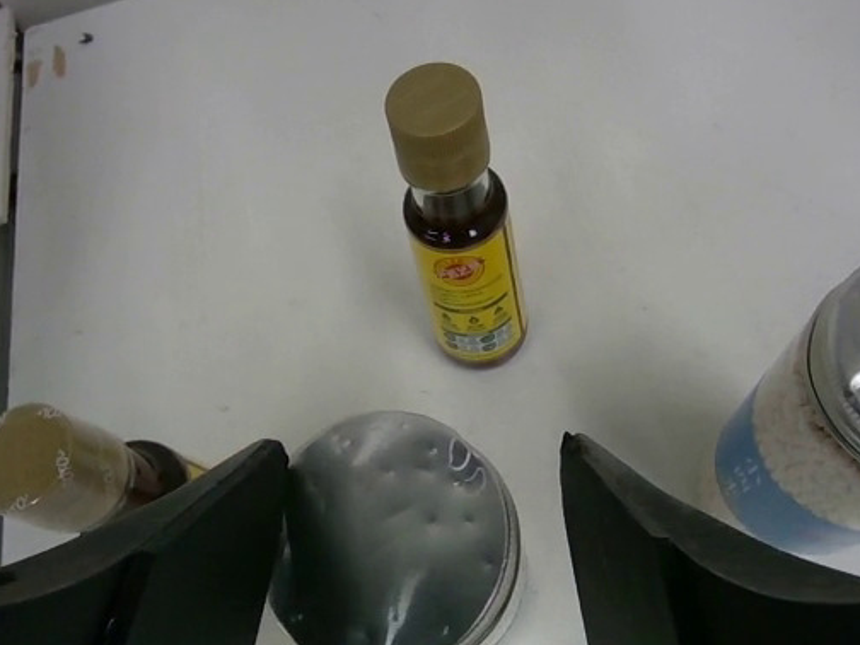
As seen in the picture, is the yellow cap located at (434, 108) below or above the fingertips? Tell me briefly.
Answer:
The yellow cap located at (434, 108) appears above the fingertips in the picture.
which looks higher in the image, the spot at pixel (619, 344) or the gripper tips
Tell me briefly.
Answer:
The spot at pixel (619, 344) is higher in the image.
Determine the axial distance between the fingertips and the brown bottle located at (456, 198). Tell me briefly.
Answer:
The brown bottle located at (456, 198): 94 millimeters.
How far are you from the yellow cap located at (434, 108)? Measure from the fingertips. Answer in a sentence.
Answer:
I'd put it at 98 millimeters.
